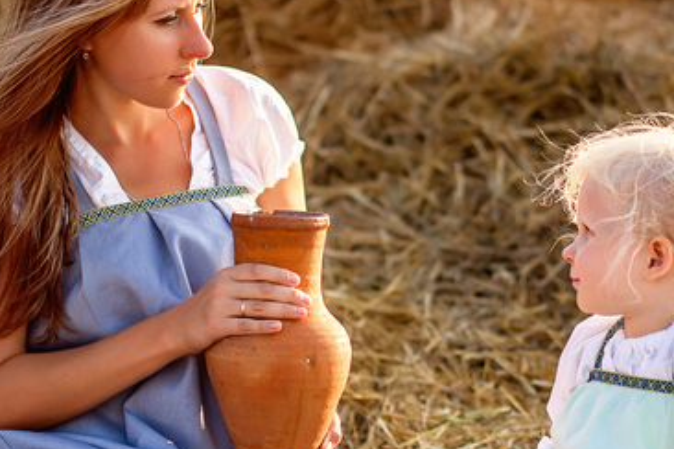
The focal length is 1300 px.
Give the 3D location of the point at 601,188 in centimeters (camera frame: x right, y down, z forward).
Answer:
(54, -7, 267)

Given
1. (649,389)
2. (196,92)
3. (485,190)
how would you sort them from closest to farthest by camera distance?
(649,389)
(196,92)
(485,190)

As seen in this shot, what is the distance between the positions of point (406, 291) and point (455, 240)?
361 mm

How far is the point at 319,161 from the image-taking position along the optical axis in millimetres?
6201

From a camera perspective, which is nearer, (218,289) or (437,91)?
(218,289)

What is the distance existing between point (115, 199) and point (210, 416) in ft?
1.77

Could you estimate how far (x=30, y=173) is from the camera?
2876 mm

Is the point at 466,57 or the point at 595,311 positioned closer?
the point at 595,311

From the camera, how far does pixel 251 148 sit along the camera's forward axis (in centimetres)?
320

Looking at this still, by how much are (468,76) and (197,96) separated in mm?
2975

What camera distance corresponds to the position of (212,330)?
272cm

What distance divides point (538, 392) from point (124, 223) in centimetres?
217

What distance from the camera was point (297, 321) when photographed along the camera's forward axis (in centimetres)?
275

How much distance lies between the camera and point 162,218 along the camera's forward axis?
2.98 metres

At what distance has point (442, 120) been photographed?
5929 millimetres

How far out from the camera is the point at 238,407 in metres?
2.77

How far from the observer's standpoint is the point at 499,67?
594 cm

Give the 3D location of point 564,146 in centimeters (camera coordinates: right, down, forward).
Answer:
(94, -32, 540)

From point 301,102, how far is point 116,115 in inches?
141

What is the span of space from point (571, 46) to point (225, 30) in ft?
6.72

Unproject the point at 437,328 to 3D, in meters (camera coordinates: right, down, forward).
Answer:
(0.39, 0.41, 5.09)

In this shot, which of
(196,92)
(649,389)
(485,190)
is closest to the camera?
(649,389)

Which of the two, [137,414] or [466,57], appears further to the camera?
[466,57]
